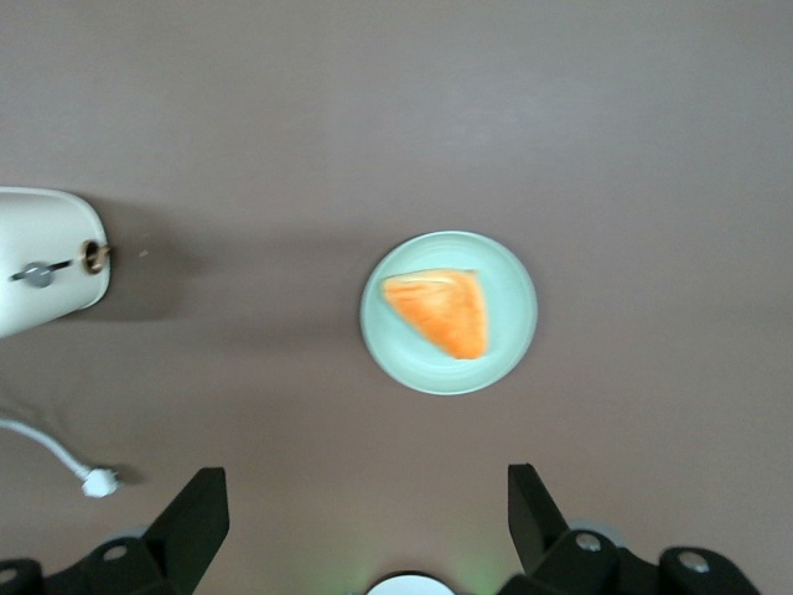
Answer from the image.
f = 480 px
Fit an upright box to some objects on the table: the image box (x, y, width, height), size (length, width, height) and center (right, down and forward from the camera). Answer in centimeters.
- light green plate: [361, 231, 177, 164]; [20.4, 19.2, 1.6]; [6.1, 2.0, 56.9] cm

